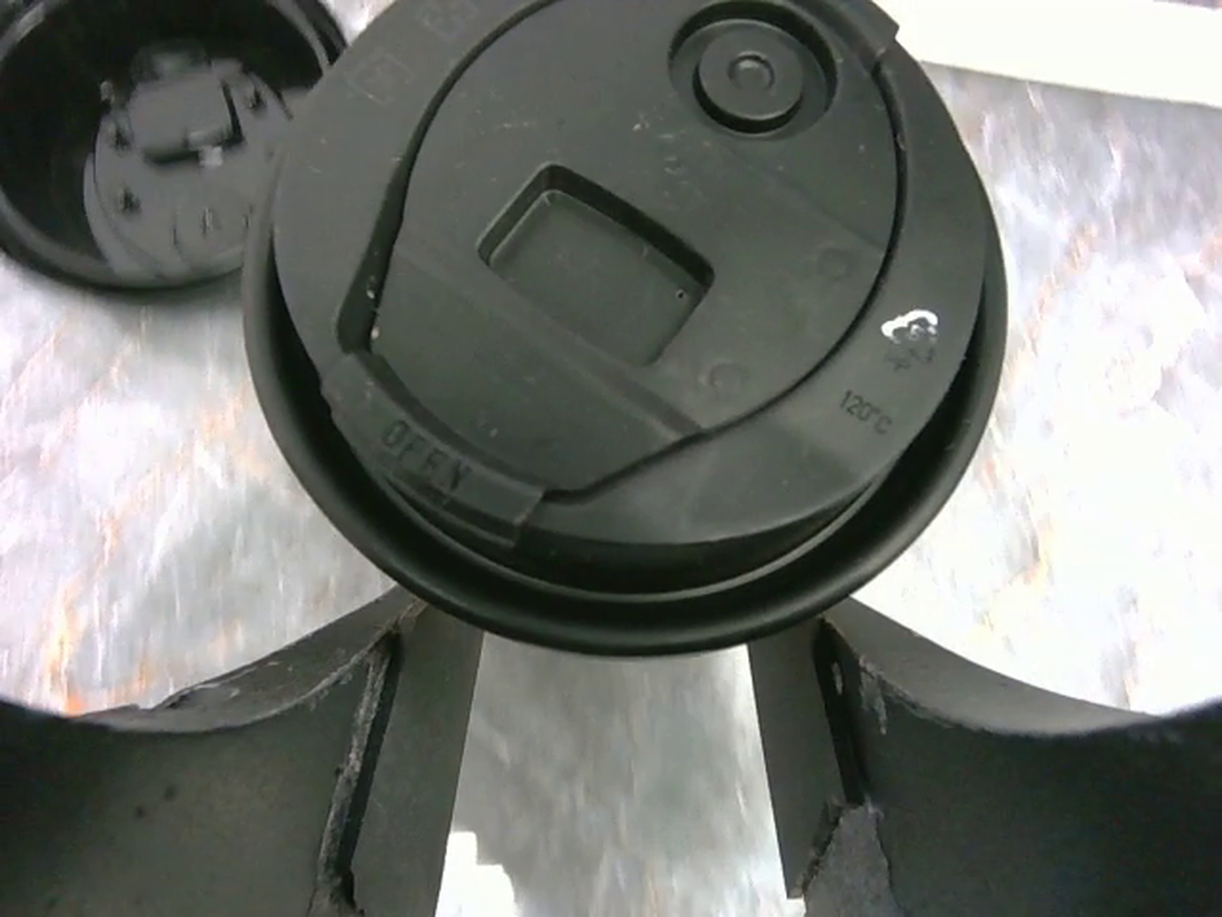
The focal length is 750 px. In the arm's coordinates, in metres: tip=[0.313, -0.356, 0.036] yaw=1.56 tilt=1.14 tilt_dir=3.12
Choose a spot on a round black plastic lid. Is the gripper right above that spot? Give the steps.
Round black plastic lid: pixel (146, 109)
Spot straight below the gripper: (613, 554)
Error right in the image ≈ -0.114 m
Error up in the image ≈ 0.109 m
Image right, in the arm's axes = (cos(yaw), sin(yaw)) = (cos(1.56), sin(1.56)) = (0.011, 1.000)
Image up, in the arm's axes = (-sin(yaw), cos(yaw)) = (-1.000, 0.011)
Move = error right * image right + error up * image up = -0.114 * (0.011, 1.000) + 0.109 * (-1.000, 0.011) = (-0.110, -0.113) m
Target = tip + move = (0.313, -0.356) + (-0.110, -0.113) = (0.203, -0.469) m
Distance to move = sqrt((-0.110)^2 + (-0.113)^2) = 0.158 m
Lined up (within 0.02 m)? 0.158 >= 0.02, so no
